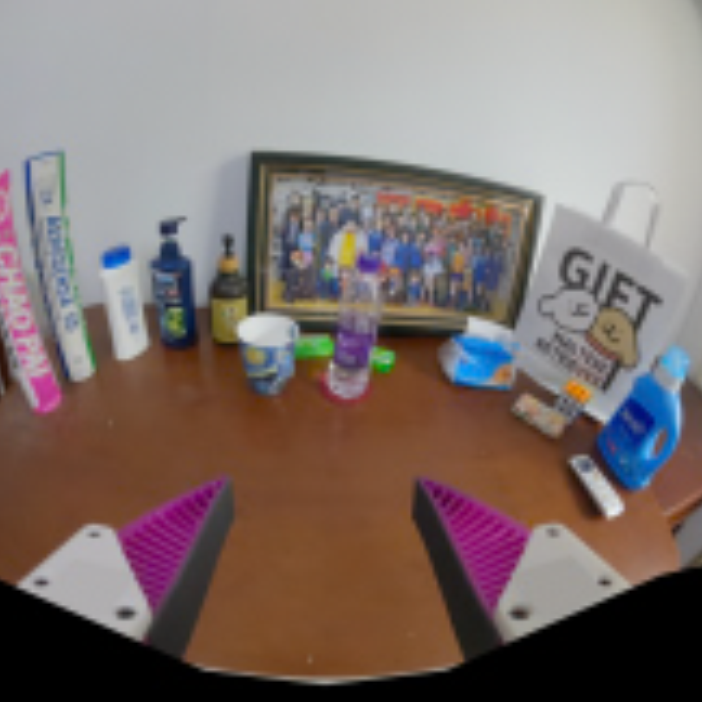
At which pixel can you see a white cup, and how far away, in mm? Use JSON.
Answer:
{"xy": [270, 353], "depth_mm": 524}

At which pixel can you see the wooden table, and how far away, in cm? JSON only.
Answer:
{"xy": [318, 487], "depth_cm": 46.1}

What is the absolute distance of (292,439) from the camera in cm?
52.2

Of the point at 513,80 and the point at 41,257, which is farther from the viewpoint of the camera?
the point at 513,80

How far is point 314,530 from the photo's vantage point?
0.408 meters

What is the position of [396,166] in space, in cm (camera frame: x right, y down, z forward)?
(8.7, -33.3, 62.9)

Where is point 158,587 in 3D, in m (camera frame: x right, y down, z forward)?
(-0.048, 0.061, 0.073)

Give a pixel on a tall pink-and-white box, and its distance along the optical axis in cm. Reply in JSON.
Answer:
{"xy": [15, 288], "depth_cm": 34.7}

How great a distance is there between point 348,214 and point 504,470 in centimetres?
51.8

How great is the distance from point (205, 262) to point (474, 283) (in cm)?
57.1

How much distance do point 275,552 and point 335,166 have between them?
612 mm

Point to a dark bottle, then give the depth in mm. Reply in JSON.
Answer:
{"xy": [175, 283], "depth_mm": 576}

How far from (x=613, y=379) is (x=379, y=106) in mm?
683

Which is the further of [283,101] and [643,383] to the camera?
[283,101]

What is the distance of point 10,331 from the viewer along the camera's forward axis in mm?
365

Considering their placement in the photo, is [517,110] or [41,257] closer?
[41,257]

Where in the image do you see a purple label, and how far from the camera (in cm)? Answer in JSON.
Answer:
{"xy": [353, 353], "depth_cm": 55.2}

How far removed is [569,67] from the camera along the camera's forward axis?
22.68 inches

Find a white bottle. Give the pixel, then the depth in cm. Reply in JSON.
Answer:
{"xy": [123, 301], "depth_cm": 54.7}

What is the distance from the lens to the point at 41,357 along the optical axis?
1.389 feet

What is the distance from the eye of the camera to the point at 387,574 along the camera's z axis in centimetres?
37.1

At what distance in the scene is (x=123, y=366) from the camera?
1.925ft

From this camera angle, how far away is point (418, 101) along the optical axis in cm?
61.9
